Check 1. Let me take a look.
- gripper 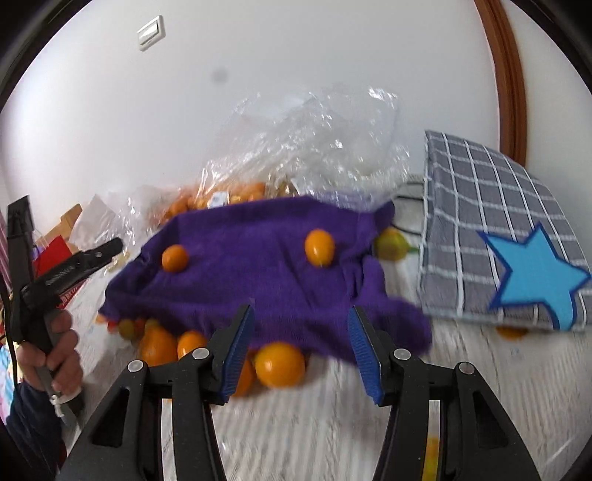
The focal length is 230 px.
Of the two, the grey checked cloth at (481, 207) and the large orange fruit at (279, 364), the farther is the grey checked cloth.
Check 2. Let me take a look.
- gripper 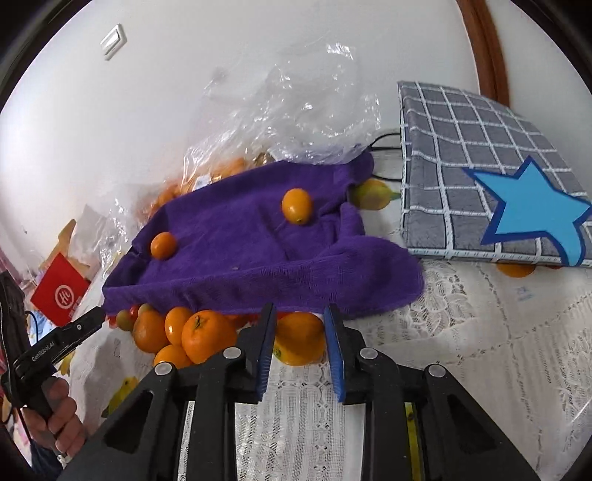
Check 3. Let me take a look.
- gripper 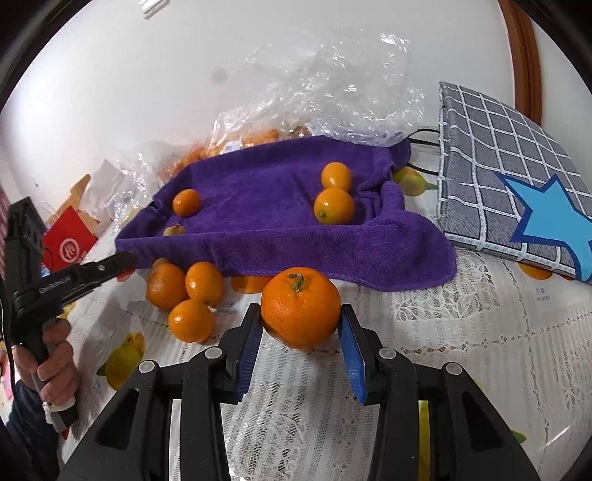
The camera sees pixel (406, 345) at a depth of 115 mm.
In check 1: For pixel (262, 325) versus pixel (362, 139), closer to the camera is pixel (262, 325).
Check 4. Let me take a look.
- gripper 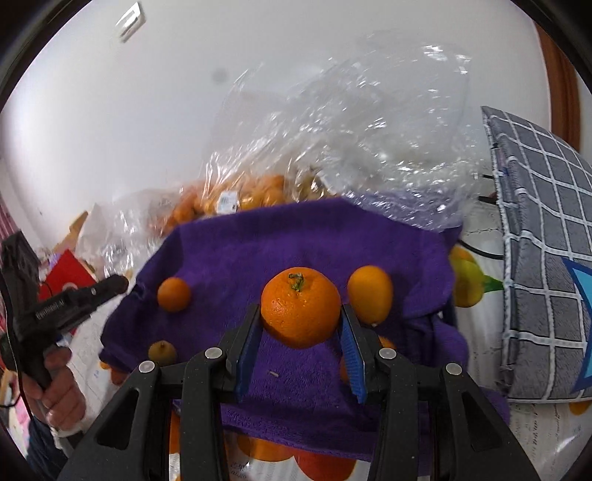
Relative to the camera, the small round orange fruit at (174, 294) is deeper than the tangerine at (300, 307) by 112 mm.
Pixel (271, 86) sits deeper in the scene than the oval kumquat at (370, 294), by 178 mm.
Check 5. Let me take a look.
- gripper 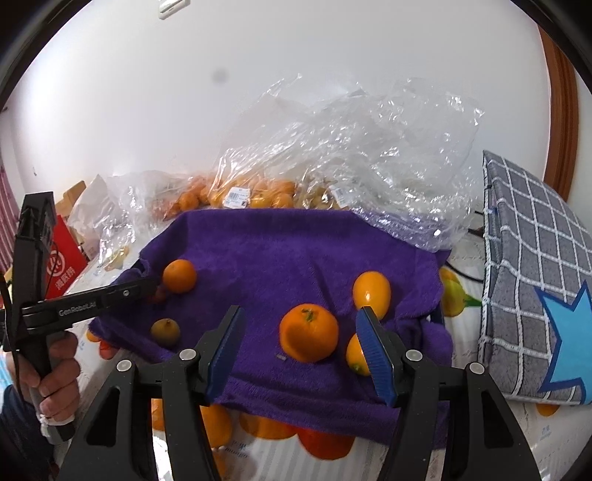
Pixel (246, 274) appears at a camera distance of 245 mm.
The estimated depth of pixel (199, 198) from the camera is 416 mm.
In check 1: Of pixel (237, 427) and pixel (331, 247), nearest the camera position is pixel (237, 427).
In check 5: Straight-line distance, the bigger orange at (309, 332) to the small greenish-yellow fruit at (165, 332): 127 mm.
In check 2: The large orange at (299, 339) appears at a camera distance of 115 mm.
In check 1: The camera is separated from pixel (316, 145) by 338 mm.
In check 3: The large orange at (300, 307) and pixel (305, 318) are 5 mm apart.
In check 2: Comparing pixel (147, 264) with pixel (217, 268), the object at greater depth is pixel (147, 264).
